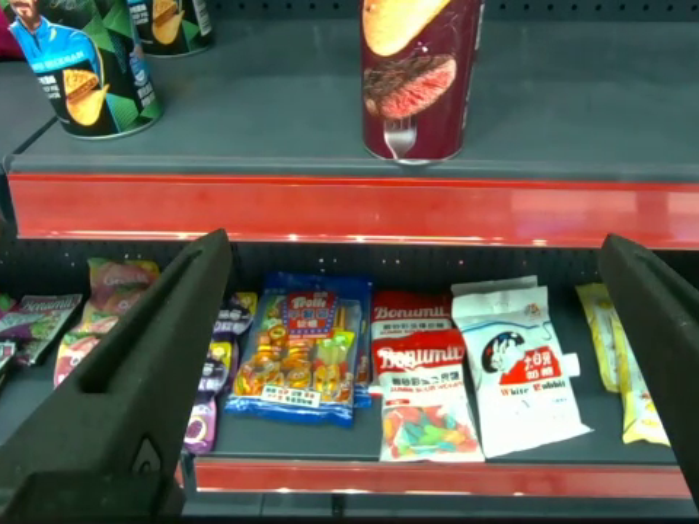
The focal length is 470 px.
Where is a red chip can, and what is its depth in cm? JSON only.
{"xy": [420, 34], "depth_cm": 23.4}
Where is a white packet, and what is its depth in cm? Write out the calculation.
Location: (530, 414)
Opposite edges: (502, 292), (538, 445)
Size in pixels = sqrt((538 - 502)^2 + (445 - 292)^2) = 157 px
True size: about 20.9 cm
Distance from the camera = focal length * true size / size in pixels = 470 * 20.9 / 157 = 62.6 cm
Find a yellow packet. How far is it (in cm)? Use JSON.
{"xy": [594, 296], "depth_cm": 74.2}
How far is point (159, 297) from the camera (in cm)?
9.5
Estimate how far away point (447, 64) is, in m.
0.24
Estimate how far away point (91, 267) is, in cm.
76.6
